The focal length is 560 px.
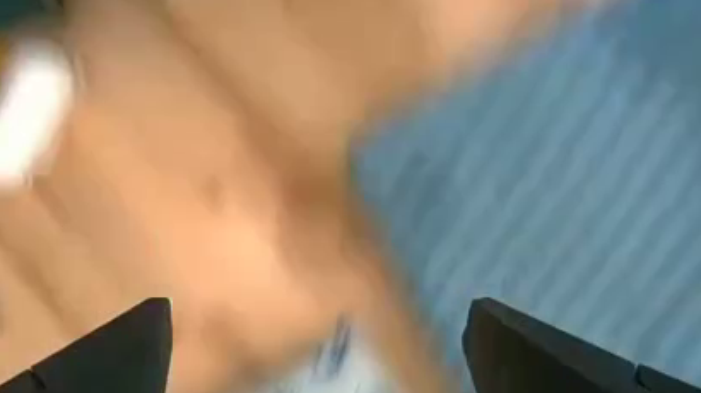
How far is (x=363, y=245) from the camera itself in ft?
1.03

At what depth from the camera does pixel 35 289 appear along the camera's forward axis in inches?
12.37

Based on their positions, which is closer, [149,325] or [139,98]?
[149,325]

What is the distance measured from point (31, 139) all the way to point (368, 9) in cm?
20.0

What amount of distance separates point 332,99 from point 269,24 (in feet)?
0.17

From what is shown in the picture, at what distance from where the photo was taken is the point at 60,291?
1.031ft

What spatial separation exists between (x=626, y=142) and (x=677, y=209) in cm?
4.1

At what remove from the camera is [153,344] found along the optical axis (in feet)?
0.28

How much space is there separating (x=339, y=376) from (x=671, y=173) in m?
0.20

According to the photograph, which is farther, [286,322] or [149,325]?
[286,322]

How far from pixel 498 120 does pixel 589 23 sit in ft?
0.19

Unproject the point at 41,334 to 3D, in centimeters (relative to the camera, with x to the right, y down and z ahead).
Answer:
(-18.9, 8.4, 31.6)

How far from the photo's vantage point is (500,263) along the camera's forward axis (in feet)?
0.96

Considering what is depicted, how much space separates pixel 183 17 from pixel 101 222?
126 mm

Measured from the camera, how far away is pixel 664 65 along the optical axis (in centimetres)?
27.2

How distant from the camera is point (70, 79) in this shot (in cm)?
30.2

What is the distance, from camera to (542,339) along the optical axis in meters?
0.09

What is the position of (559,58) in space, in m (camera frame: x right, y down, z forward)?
(0.096, -0.064, 0.278)

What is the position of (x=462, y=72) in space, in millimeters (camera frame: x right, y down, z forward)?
(53, -60, 283)

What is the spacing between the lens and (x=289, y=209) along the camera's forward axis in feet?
1.02
